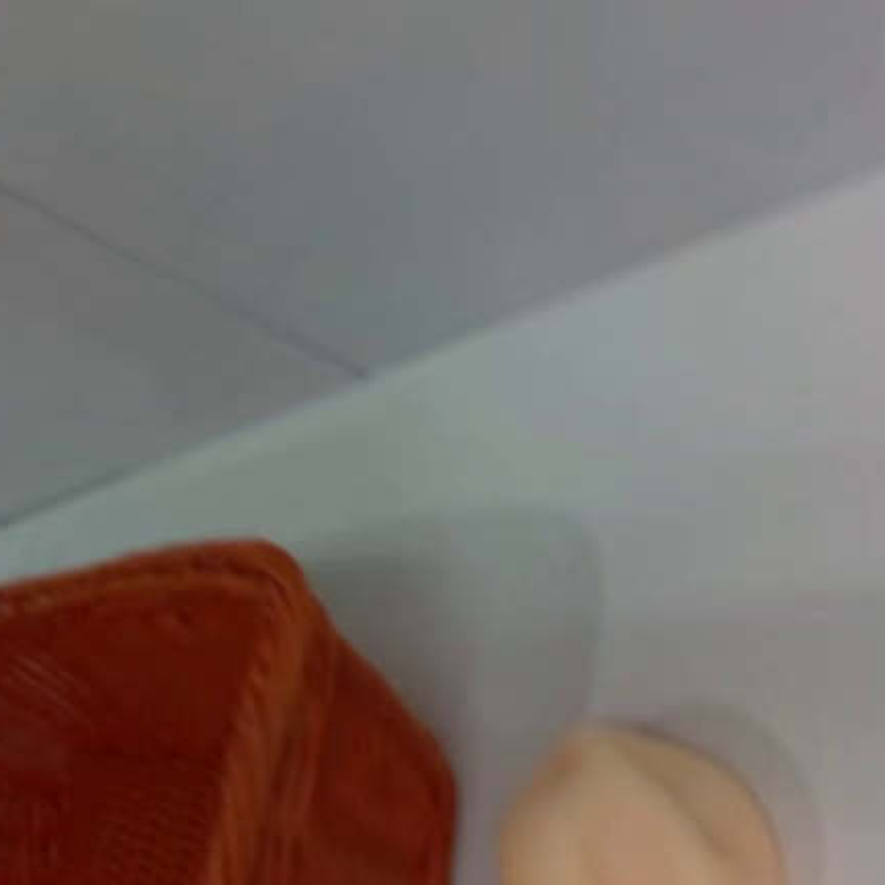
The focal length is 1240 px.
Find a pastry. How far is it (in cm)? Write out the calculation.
Position in the image: (640, 849)
Opposite edges: (498, 852), (781, 852)
Apparent size = 781 − 498 = 283 px
Actual size ≈ 6.0 cm
Distance = focal length × actual size / apparent size = 1240 × 6.0 / 283 = 26.3 cm
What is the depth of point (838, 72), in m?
0.30
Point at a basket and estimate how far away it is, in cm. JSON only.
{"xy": [130, 802], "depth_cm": 47.9}
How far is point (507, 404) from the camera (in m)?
0.40
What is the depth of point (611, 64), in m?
0.31
